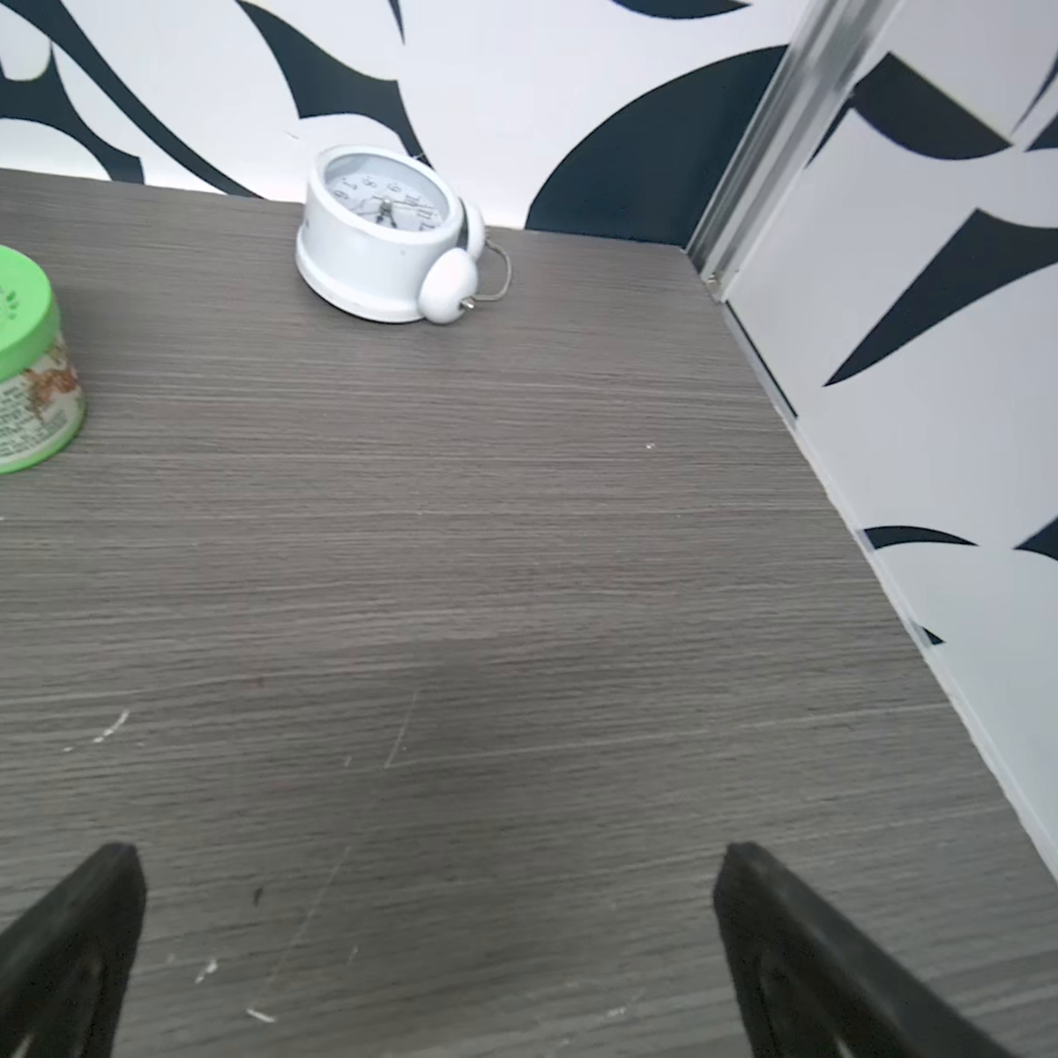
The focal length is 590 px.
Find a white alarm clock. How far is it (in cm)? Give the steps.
Pixel: (379, 255)
Opposite edges: (385, 322), (419, 162)
Apparent size = sqrt((419 - 385)^2 + (322 - 162)^2) = 164 px
Real size: about 9.1 cm
Distance = focal length * real size / apparent size = 590 * 9.1 / 164 = 32.7 cm
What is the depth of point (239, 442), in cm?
26.8
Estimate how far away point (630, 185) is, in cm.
44.8
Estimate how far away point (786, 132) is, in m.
0.405
